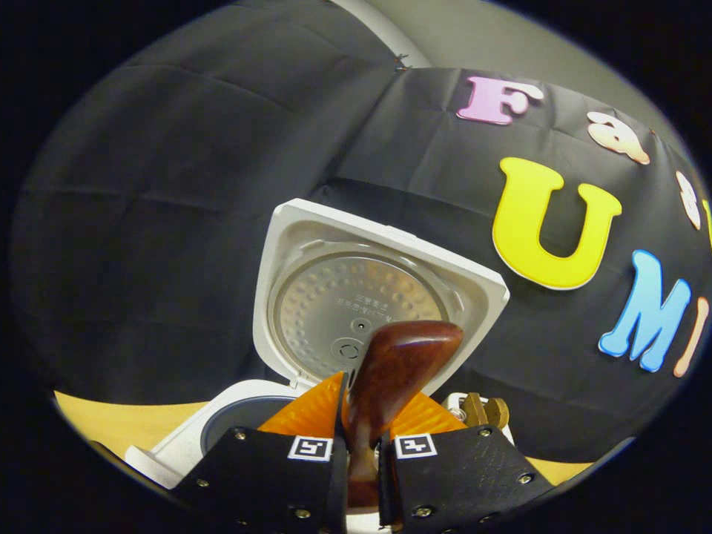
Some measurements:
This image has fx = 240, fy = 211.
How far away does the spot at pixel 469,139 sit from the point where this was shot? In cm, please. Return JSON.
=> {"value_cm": 52.3}
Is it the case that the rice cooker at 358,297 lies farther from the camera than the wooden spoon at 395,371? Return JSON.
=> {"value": true}
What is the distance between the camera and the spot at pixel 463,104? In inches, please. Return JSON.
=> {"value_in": 21.5}
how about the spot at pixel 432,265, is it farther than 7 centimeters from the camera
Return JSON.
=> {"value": true}
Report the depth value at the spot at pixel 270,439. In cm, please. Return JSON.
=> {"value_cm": 6.1}
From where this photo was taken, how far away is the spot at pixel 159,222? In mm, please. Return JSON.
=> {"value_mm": 562}
